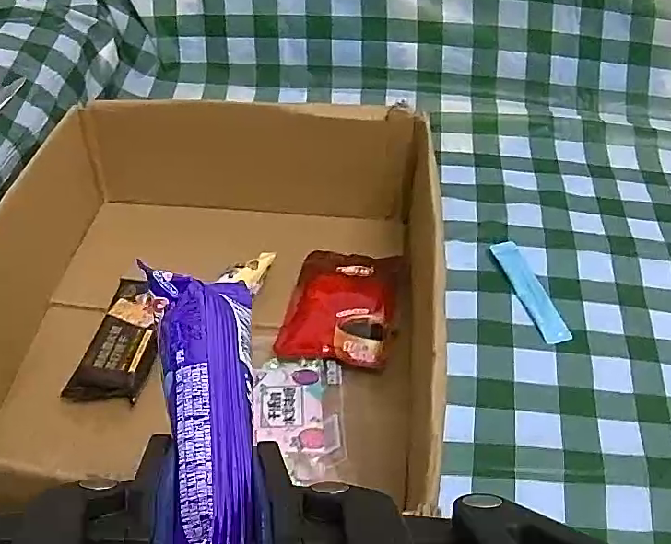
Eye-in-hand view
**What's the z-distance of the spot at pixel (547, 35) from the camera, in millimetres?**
Around 704 mm.

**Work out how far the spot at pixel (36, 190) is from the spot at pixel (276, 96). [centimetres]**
Best guess: 37.1 cm.

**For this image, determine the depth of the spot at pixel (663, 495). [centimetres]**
It's about 40.0 cm away.

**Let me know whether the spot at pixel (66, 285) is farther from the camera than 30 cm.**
yes

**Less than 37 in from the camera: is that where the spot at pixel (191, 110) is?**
yes

